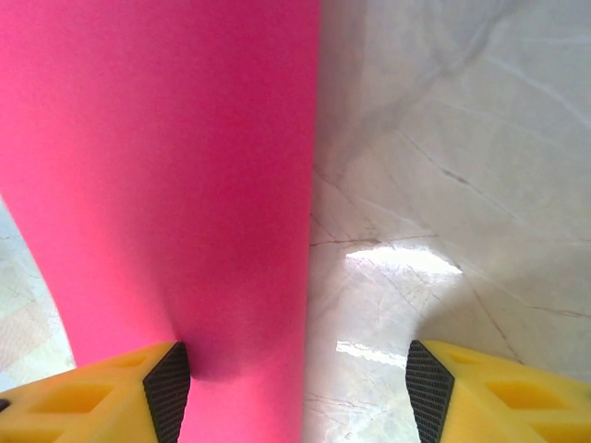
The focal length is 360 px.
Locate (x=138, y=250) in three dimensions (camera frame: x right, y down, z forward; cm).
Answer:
(-4.4, 0.8, 10.3)

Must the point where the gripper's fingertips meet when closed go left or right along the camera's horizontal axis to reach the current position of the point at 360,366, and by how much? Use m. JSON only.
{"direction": "right", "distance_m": 0.019}

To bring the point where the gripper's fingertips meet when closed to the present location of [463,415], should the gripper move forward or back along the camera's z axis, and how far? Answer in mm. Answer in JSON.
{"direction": "back", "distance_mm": 29}

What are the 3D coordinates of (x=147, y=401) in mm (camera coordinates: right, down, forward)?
(-28, 35, 71)

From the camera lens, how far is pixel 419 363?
3.33 inches

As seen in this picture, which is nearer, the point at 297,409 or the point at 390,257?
the point at 390,257

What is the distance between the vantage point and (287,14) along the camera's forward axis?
0.217 ft

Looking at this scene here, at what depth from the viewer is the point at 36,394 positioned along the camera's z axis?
0.066 meters

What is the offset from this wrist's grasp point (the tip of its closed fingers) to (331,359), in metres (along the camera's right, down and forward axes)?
(0.011, 0.007, 0.018)

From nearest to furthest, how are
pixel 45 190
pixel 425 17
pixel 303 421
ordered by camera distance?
1. pixel 425 17
2. pixel 45 190
3. pixel 303 421

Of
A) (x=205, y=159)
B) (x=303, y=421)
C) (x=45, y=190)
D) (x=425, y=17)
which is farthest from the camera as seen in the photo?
(x=303, y=421)

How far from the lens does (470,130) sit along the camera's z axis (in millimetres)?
65

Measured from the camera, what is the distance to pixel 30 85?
0.300 feet

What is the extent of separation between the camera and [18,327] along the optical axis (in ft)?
0.794

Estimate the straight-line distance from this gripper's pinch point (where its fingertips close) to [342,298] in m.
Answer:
0.020

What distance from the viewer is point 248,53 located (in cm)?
7.0

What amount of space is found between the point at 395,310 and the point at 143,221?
0.070 metres

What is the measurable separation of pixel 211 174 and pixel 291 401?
7.8 centimetres

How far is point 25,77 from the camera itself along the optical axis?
0.091 m

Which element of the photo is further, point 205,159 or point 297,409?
point 297,409

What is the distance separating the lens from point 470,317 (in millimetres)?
83

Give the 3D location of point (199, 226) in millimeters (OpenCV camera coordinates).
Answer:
(-23, 1, 91)

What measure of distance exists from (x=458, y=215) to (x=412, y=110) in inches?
0.92

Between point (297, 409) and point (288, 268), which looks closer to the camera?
point (288, 268)

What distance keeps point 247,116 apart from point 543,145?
5.5 centimetres

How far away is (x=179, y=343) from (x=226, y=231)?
0.098 ft
